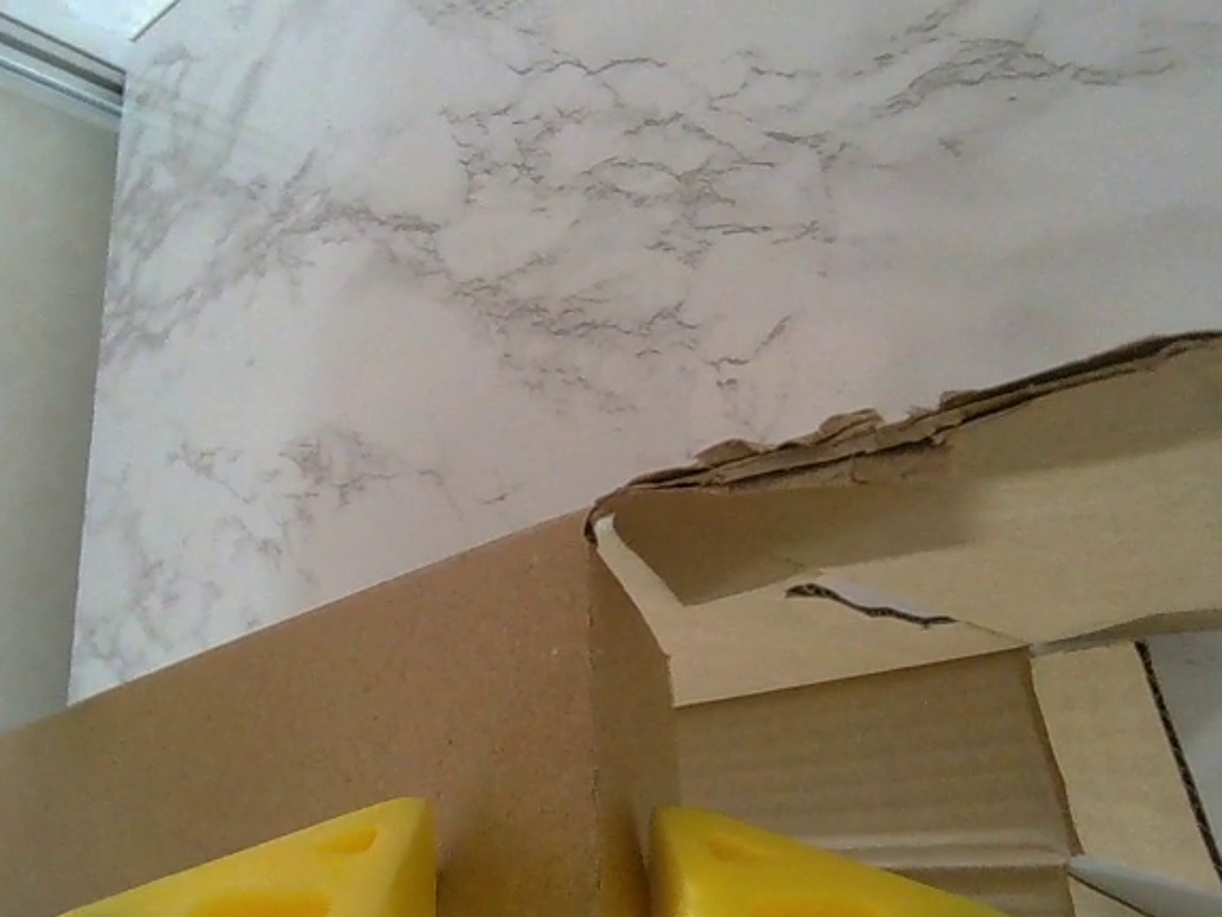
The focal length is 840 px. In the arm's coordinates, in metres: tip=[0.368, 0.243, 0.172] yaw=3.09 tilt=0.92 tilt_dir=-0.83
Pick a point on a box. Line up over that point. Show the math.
Box: at (876, 556)
Going straight down, the gripper lands at: (543, 844)
Gap right in the image ≈ 0.020 m
Gap up in the image ≈ 0.035 m
Image right, in the arm's axes = (cos(yaw), sin(yaw)) = (cos(3.09), sin(3.09)) = (-0.999, 0.052)
Image up, in the arm's axes = (-sin(yaw), cos(yaw)) = (-0.052, -0.999)
Move = gap right × image right + gap up × image up = 0.020 × (-0.999, 0.052) + 0.035 × (-0.052, -0.999) = (-0.022, -0.034) m
Goal = tip + move = (0.368, 0.243) + (-0.022, -0.034) = (0.346, 0.209) m
Distance to move = √((-0.022)² + (-0.034)²) = 0.040 m
Lined up to begin with (within 0.02 m)? 0.040 ≥ 0.02, so no
